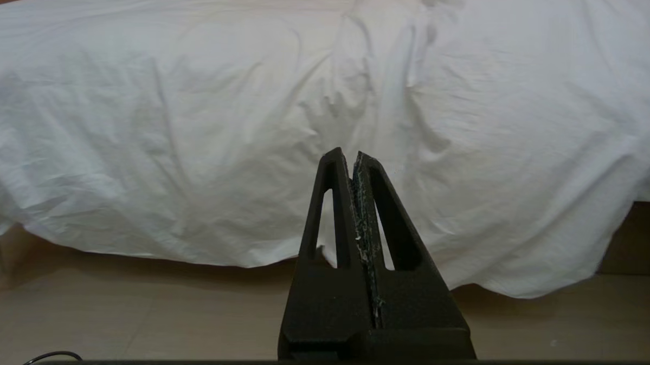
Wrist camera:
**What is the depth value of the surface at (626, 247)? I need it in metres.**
0.804 m

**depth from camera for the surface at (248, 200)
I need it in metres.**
0.633 m

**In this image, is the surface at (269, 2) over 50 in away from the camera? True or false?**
false

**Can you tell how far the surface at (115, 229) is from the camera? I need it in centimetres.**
68.1 cm

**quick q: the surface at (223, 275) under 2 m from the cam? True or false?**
true

